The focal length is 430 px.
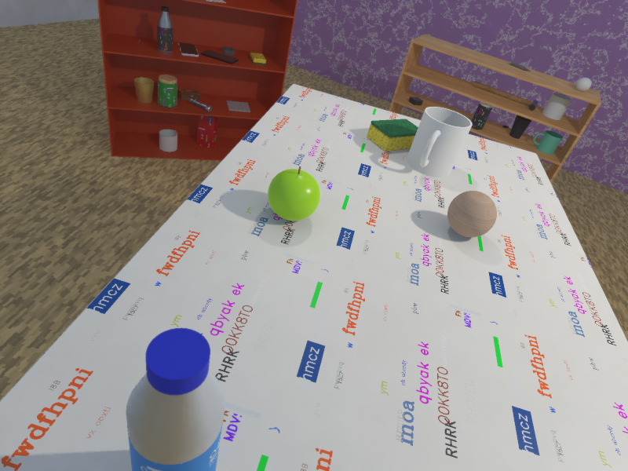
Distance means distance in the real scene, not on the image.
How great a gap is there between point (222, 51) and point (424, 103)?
1044 mm

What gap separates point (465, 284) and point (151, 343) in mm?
427

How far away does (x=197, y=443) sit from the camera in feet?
0.726

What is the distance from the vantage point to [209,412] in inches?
8.83

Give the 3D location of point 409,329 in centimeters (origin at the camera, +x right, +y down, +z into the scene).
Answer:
(10.2, 10.0, 46.0)

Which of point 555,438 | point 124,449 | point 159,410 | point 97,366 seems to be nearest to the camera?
point 159,410

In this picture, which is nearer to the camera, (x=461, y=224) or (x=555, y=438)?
(x=555, y=438)

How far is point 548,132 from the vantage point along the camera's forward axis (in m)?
2.028

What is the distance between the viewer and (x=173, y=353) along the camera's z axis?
20.8cm

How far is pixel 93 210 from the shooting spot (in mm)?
1714

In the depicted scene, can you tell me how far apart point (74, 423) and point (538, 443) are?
1.261 ft

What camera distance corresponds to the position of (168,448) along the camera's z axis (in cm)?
21.5

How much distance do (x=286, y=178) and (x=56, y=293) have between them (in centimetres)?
117.2

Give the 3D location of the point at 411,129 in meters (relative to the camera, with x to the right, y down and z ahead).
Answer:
(0.188, -0.203, 0.826)

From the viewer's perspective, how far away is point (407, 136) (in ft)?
2.664

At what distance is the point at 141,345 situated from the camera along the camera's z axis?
378 millimetres

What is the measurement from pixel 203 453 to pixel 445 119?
70.5cm

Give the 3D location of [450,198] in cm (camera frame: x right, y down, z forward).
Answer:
(22.6, -6.2, 71.4)

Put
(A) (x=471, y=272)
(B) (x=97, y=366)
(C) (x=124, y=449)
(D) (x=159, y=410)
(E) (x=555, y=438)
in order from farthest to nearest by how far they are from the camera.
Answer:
(A) (x=471, y=272), (E) (x=555, y=438), (B) (x=97, y=366), (C) (x=124, y=449), (D) (x=159, y=410)

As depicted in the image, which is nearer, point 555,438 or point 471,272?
point 555,438

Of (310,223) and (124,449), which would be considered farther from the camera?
(310,223)

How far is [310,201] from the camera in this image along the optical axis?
0.538m

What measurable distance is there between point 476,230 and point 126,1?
1.952m
